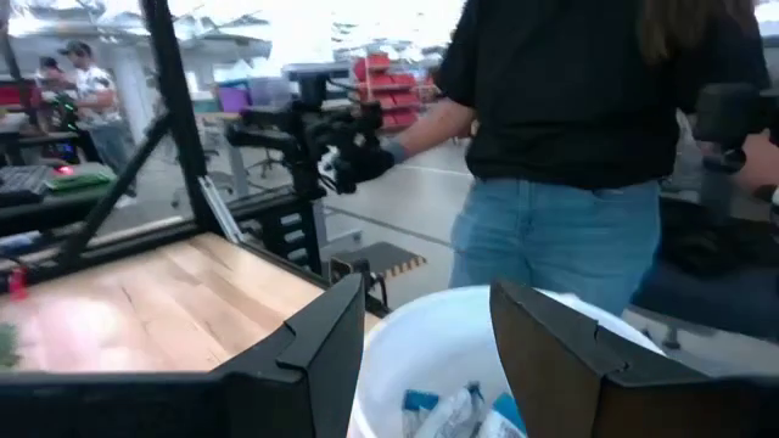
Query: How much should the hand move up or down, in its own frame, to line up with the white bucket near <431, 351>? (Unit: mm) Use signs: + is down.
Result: +105
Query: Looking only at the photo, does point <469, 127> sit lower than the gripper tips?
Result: no
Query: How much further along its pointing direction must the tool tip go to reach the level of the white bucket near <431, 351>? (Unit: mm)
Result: 109
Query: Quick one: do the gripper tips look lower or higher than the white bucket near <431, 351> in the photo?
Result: higher
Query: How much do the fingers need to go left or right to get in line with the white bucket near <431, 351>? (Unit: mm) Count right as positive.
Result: +14
